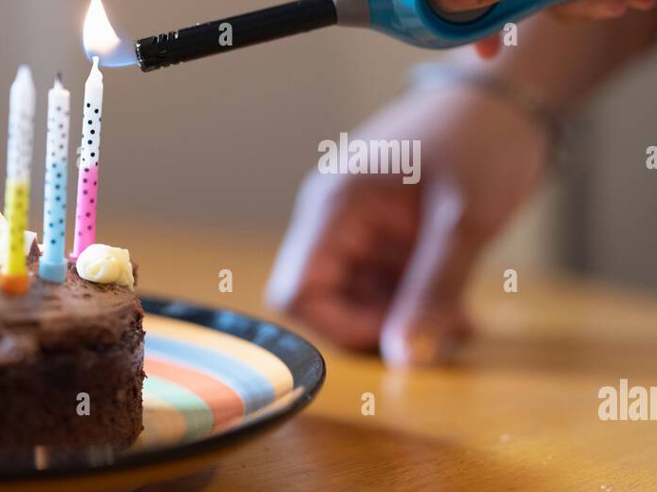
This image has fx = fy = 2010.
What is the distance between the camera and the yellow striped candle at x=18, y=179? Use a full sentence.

Relative to the camera, the yellow striped candle at x=18, y=179 sits at a depth of 54.9 cm.

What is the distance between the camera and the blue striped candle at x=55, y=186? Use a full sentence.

Relative to the camera, the blue striped candle at x=55, y=186 sits at a depth of 57.9 cm.

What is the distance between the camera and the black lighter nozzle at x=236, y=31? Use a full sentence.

Relative to the camera, the black lighter nozzle at x=236, y=31 sits at a depth of 57.8 cm.

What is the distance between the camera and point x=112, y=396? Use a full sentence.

Relative to the camera, point x=112, y=396 sits at a depth of 55.9 cm.

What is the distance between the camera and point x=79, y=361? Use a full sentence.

Relative to the camera, point x=79, y=361 sits at a depth of 54.7 cm.

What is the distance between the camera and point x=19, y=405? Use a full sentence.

Relative to the camera, point x=19, y=405 sits at a depth of 53.9 cm.

